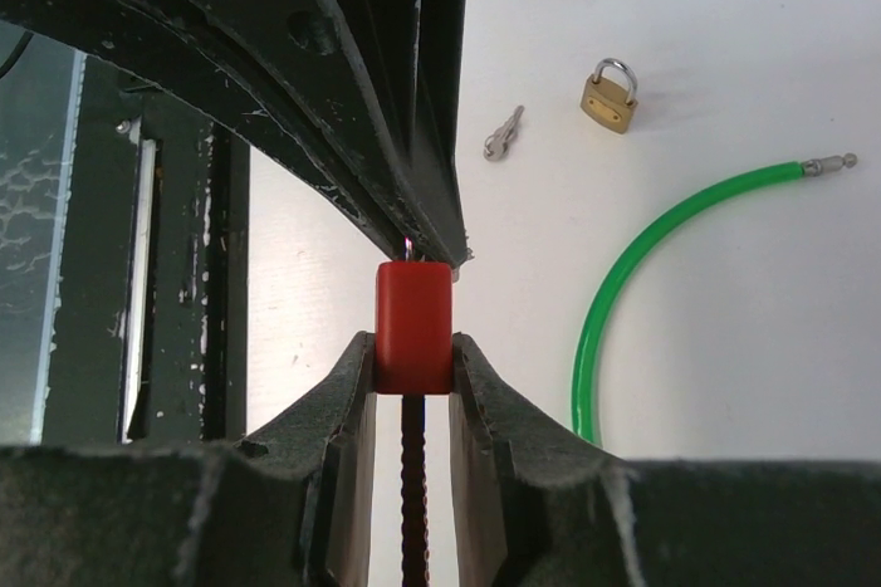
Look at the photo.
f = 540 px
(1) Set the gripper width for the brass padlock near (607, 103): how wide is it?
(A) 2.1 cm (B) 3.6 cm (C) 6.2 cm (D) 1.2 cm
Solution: (B) 3.6 cm
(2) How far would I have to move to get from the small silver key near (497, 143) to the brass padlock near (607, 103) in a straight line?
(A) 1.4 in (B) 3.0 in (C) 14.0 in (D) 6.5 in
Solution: (B) 3.0 in
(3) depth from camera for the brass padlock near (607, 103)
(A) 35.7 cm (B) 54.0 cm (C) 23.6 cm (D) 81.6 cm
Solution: (A) 35.7 cm
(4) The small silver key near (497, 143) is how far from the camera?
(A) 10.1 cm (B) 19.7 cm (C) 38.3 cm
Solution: (C) 38.3 cm
